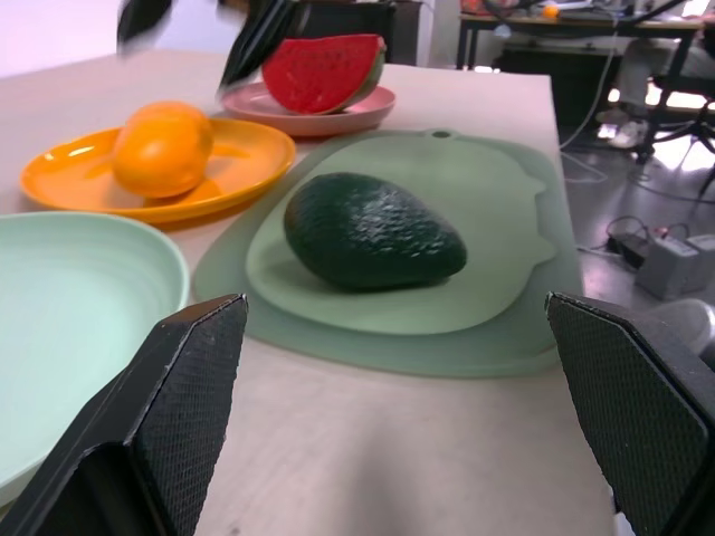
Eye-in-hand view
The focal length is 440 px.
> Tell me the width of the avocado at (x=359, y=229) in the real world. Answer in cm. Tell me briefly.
The avocado at (x=359, y=229) measures 5.6 cm across.
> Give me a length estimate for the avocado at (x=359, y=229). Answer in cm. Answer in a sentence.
Judging from the image, the avocado at (x=359, y=229) is about 8.5 cm long.
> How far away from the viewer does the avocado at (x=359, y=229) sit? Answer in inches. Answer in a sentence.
From the lens, the avocado at (x=359, y=229) is about 8.1 in away.
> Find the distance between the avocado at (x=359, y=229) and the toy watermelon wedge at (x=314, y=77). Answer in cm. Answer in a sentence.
The distance of the avocado at (x=359, y=229) from the toy watermelon wedge at (x=314, y=77) is about 28.8 cm.
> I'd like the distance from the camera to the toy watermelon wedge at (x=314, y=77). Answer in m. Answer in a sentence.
The toy watermelon wedge at (x=314, y=77) is at a depth of 0.431 m.
